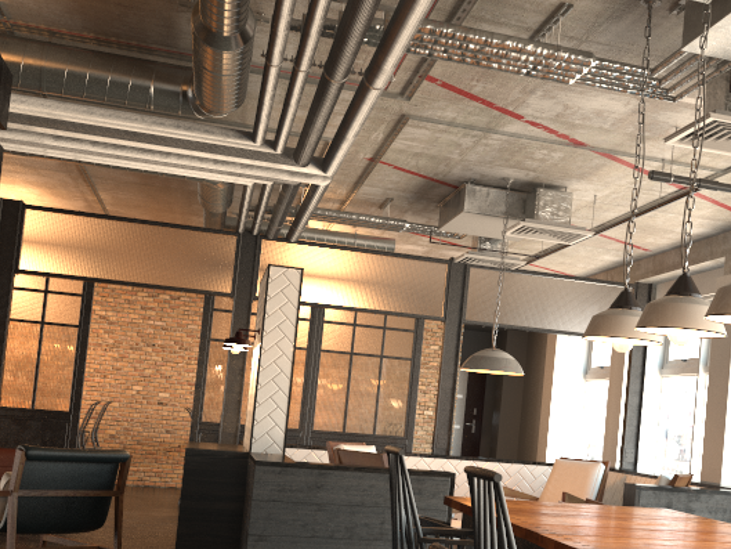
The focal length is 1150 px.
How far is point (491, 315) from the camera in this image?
1155 centimetres

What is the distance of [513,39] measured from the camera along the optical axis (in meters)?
5.41

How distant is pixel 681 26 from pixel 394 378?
24.6ft

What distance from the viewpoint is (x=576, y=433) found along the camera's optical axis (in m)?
15.2

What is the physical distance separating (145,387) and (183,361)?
56 cm

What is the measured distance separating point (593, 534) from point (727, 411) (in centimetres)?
625

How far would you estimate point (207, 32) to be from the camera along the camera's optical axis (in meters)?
5.62

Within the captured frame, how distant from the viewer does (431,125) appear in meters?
7.91

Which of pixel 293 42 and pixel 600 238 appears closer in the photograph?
pixel 293 42

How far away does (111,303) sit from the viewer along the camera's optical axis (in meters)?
15.8

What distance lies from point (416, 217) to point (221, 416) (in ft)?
8.62

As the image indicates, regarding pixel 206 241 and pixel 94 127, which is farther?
pixel 206 241

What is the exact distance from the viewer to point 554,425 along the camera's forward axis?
15.2 m

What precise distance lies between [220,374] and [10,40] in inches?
228

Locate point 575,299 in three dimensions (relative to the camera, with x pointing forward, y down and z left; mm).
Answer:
(11680, 239, -2127)

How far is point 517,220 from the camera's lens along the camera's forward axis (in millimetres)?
9665

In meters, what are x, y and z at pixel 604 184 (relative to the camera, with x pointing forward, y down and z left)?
(8.98, -0.72, -1.86)

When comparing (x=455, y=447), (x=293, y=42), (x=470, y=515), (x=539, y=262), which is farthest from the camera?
(x=455, y=447)

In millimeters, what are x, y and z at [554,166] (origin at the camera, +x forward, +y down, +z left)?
(8607, -813, -1402)

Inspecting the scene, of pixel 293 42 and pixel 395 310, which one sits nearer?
pixel 293 42

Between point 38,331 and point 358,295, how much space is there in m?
3.07

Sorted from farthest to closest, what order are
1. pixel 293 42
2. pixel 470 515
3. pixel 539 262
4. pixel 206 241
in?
pixel 539 262 > pixel 206 241 > pixel 293 42 > pixel 470 515

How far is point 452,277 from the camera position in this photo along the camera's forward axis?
11538 mm
